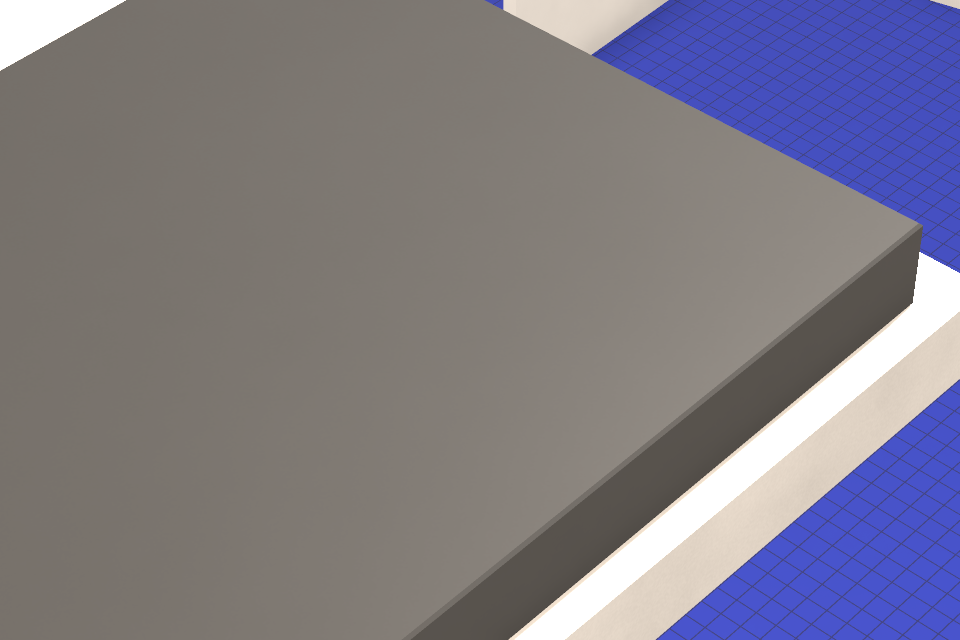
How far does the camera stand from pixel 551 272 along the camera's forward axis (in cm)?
58.9

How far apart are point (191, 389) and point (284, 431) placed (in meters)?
0.025

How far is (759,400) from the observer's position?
0.577m

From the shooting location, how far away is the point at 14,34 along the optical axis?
0.708 meters

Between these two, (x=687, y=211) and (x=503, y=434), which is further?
(x=687, y=211)

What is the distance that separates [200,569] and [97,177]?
135 mm

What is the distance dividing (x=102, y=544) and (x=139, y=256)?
0.093m

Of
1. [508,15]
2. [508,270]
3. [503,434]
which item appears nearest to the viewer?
[503,434]

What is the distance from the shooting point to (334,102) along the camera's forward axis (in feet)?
2.097

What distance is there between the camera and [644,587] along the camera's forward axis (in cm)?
55.8

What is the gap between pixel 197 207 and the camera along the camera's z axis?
60.8cm

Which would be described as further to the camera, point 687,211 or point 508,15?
point 508,15

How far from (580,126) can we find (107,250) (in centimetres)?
12.2

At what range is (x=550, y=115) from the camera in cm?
63.4

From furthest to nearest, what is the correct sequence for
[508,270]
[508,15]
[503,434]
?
[508,15]
[508,270]
[503,434]

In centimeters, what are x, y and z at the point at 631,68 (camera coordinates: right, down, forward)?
(13.4, -22.2, 224.5)

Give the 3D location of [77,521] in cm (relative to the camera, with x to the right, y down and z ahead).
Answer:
(-8.4, 4.2, 53.0)

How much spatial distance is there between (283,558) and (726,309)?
0.404 feet

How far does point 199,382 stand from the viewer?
562 millimetres

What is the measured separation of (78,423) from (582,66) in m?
0.173

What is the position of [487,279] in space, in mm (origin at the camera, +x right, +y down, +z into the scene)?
(2, -9, 587)

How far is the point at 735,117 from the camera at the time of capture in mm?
2189
